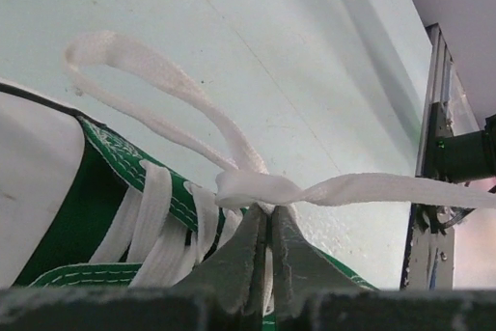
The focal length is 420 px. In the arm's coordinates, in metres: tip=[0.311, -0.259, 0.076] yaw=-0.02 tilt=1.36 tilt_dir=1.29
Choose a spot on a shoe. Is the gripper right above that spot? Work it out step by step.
Shoe: at (18, 199)
Spot straight below the gripper: (150, 235)
Gap right in the picture ≈ -0.068 m
Gap up in the picture ≈ -0.002 m
Picture right, in the arm's axes = (cos(yaw), sin(yaw)) = (cos(-0.02), sin(-0.02)) = (1.000, -0.020)
Picture up, in the arm's axes = (-sin(yaw), cos(yaw)) = (0.020, 1.000)
Move = gap right × picture right + gap up × picture up = -0.068 × (1.000, -0.020) + (-0.002) × (0.020, 1.000) = (-0.068, -0.001) m
Target = tip + move = (0.311, -0.259) + (-0.068, -0.001) = (0.243, -0.260) m
Length of the move = √((-0.068)² + (-0.001)²) = 0.068 m
Lined up (within 0.02 m)? 0.068 ≥ 0.02, so no
